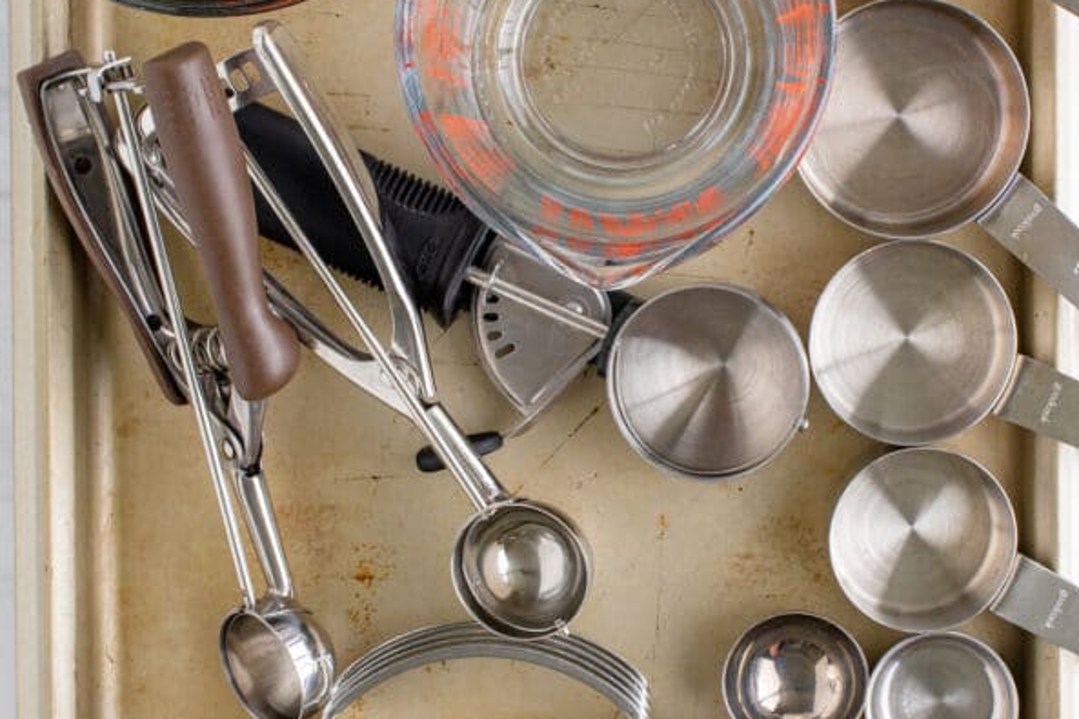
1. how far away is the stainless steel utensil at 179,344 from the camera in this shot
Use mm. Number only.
672
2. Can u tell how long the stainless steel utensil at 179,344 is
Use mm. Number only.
185
